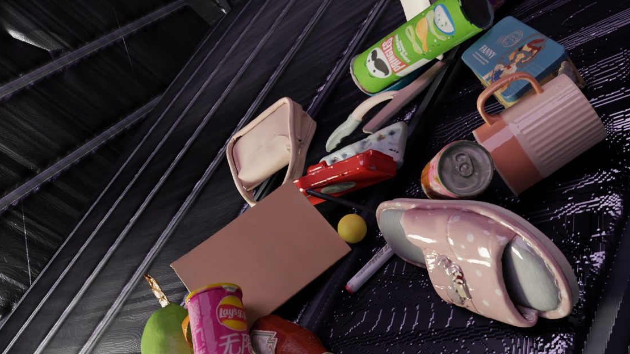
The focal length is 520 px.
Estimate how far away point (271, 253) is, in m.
0.721
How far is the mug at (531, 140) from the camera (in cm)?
53.5
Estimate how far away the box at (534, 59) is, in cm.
66.1
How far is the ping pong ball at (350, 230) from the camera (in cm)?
71.5
